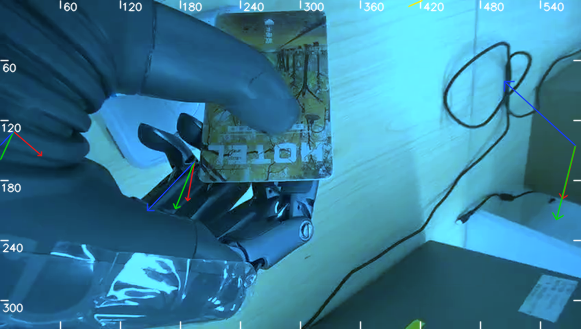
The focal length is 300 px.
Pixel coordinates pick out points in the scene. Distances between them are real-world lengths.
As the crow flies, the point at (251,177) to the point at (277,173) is 1.1 cm.
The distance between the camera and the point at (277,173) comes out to 12.0 cm.
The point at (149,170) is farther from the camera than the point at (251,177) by 13.0 cm.
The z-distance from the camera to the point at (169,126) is 24.3 cm.
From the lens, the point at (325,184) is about 37.0 cm away.
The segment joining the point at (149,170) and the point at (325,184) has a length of 20.3 cm.
